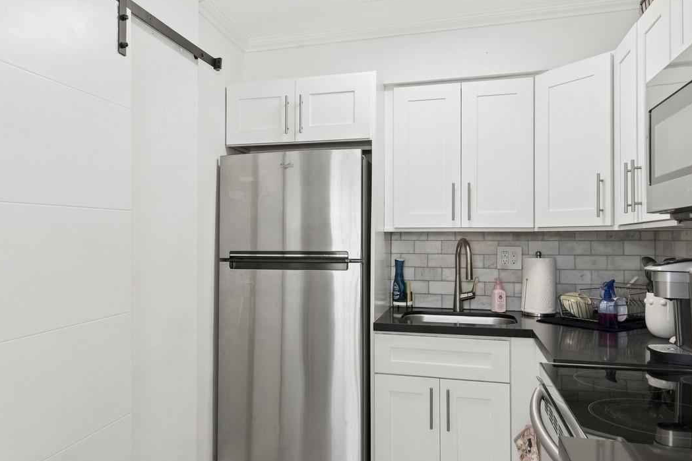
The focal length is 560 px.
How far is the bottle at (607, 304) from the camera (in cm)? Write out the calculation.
Edges: (605, 282), (610, 329)
True span: about 20.8 cm
Span in the image = sqrt((610 - 605)^2 + (329 - 282)^2) = 47 px
Depth = focal length * true span / span in the image = 560 * 20.8 / 47 = 247.8 cm
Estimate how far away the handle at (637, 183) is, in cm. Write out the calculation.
Edges: (638, 164), (638, 206)
True span: about 15.1 cm
Span in the image = 206 - 164 = 42 px
Depth = focal length * true span / span in the image = 560 * 15.1 / 42 = 201.3 cm
